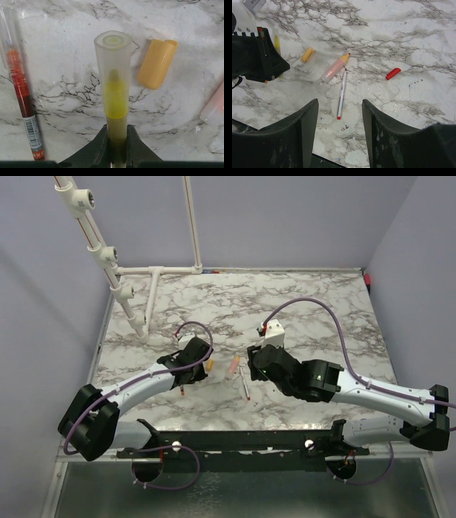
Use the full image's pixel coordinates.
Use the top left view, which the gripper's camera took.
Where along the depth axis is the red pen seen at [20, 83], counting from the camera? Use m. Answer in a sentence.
Along the camera's viewing axis, the red pen seen at [20, 83] is 0.151 m out.
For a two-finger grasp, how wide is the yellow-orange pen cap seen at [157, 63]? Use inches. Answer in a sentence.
The real-world width of the yellow-orange pen cap seen at [157, 63] is close to 0.9 in.
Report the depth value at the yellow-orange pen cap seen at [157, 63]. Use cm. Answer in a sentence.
Relative to the camera, the yellow-orange pen cap seen at [157, 63] sits at a depth of 15.7 cm.
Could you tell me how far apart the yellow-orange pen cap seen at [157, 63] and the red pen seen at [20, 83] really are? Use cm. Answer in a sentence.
Between the yellow-orange pen cap seen at [157, 63] and the red pen seen at [20, 83], the distance is 11.1 cm.
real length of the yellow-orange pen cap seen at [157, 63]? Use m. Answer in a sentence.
Based on the photo, the length of the yellow-orange pen cap seen at [157, 63] is estimated at 0.041 m.
